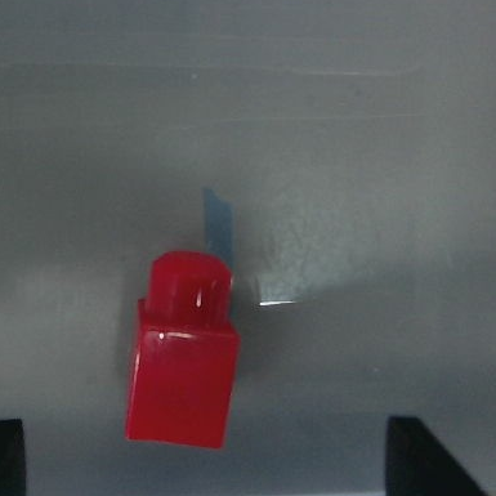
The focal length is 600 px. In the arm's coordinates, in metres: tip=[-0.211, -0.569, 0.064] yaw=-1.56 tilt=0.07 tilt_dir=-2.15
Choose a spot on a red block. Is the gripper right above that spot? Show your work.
Red block: at (186, 354)
Where the gripper would land: (197, 387)
Offset right in the image ≈ -0.004 m
Offset up in the image ≈ 0.011 m
Image right, in the arm's axes = (cos(yaw), sin(yaw)) = (cos(-1.56), sin(-1.56)) = (0.011, -1.000)
Image up, in the arm's axes = (-sin(yaw), cos(yaw)) = (1.000, 0.011)
Move = offset right × image right + offset up × image up = -0.004 × (0.011, -1.000) + 0.011 × (1.000, 0.011) = (0.011, 0.004) m
New position = tip + move = (-0.211, -0.569) + (0.011, 0.004) = (-0.200, -0.565) m
Distance to move = √(0.011² + 0.004²) = 0.012 m
Lined up (within 0.02 m)? 0.012 < 0.02, so yes
